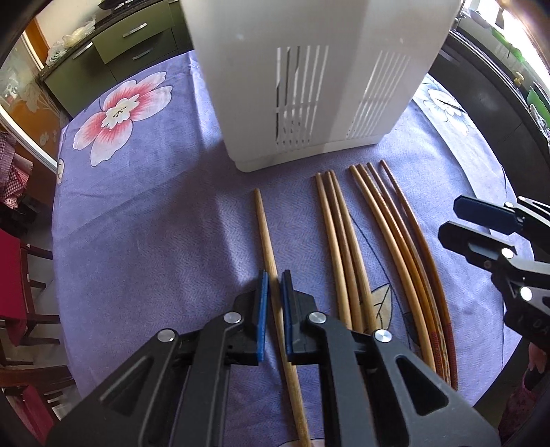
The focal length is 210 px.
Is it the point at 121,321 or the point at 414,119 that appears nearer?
the point at 121,321

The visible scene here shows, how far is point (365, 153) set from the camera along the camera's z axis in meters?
0.158

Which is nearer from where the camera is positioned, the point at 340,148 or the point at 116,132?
the point at 340,148

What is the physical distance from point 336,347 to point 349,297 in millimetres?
68

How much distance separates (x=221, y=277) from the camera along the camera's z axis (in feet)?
0.424

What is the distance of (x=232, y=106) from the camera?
88 millimetres

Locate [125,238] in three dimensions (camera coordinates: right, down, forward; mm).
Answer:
(-116, 10, 138)

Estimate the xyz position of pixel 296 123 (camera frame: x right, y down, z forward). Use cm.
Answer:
(1.4, -5.9, 11.2)

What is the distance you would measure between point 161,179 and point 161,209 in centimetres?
2.8

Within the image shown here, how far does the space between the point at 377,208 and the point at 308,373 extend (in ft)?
0.400

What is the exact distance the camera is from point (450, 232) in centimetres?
9.3

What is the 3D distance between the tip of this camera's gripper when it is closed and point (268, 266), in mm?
10

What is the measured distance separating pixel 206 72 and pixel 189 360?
11.3 cm

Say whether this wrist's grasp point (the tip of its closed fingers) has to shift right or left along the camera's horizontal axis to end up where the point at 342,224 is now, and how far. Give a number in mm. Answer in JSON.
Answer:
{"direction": "right", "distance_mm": 47}

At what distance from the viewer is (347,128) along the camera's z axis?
12.8 cm

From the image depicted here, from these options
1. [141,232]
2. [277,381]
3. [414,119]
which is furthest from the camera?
[414,119]

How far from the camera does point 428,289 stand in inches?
4.71

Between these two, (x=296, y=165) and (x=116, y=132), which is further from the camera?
(x=116, y=132)

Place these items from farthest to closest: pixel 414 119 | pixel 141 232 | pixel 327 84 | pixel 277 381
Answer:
1. pixel 414 119
2. pixel 141 232
3. pixel 277 381
4. pixel 327 84

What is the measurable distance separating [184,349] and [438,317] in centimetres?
16.7

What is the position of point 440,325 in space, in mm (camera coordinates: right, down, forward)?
(128, 76, 110)

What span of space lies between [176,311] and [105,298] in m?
0.071

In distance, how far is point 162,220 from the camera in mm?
142

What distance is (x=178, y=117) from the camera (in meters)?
0.175

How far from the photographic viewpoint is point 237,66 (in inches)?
2.61

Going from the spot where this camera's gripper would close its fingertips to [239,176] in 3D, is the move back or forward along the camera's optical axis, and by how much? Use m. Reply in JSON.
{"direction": "forward", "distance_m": 0.021}

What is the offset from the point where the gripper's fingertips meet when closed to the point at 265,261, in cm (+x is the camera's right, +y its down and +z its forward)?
(-0.5, -1.2, 0.0)
